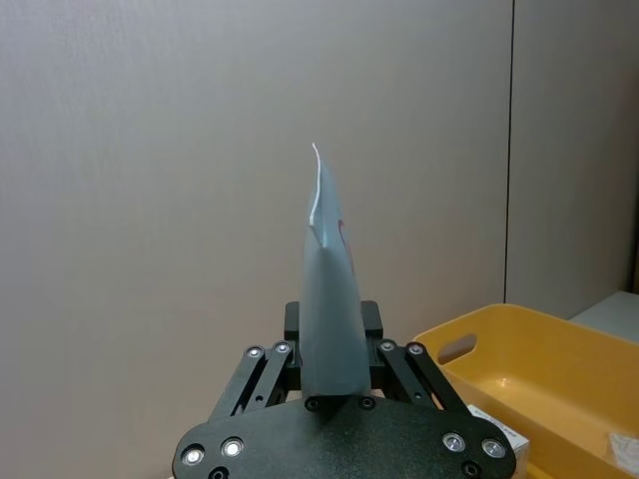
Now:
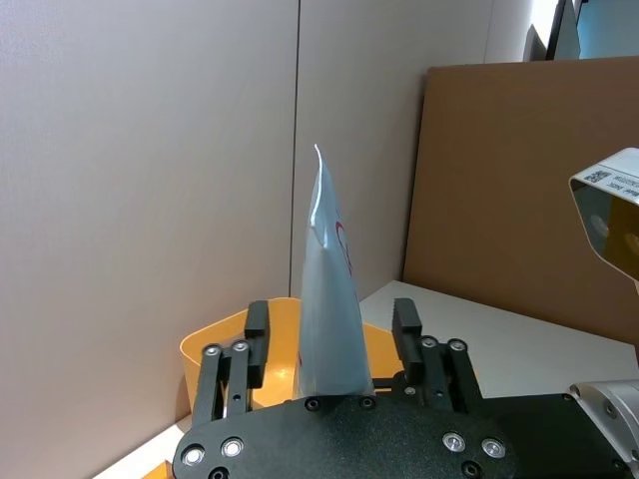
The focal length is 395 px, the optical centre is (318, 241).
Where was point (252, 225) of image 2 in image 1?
[469, 232]
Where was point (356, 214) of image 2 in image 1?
[574, 217]
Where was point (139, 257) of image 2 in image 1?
[378, 264]
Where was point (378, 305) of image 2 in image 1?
[605, 320]
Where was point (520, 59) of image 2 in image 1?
out of view
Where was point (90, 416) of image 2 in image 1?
hidden
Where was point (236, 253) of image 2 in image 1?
[455, 260]
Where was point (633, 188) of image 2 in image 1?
out of view
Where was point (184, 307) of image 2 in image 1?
[411, 310]
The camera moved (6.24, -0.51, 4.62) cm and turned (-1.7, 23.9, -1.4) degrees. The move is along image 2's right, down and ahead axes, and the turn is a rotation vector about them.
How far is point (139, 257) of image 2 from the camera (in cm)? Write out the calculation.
Same point in image 1: (378, 264)
Lens distortion: small
Corrected for the turn = (378, 264) rotated by (1.7, -23.9, 1.4) degrees = (210, 252)
Disparity in x = 210 - 139 = 71 px
Pixels from centre = 210 - 318 = -108 px
Depth = (focal length × move right - pixels from centre × move ahead) / disparity = (395 × 6.24 - (-108) × 4.62) / 71 = (2464.8 - (-498.96)) / 71 = 2963.76 / 71 = 41.7 cm
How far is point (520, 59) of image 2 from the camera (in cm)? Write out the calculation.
Same point in image 1: out of view, so can't triangulate
Depth by eye ≈ 161.4 cm
